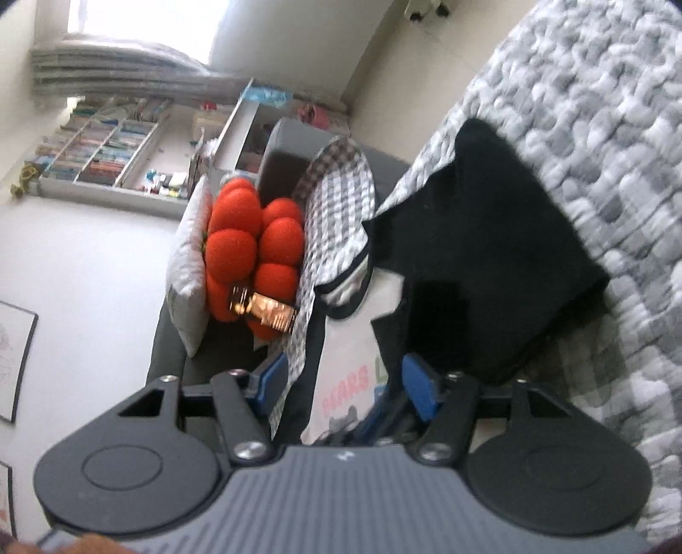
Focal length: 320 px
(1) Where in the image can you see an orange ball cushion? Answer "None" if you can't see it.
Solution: (252, 247)
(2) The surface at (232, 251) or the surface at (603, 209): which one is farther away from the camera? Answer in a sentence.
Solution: Between the surface at (603, 209) and the surface at (232, 251), the one that lies farther from the camera is the surface at (232, 251).
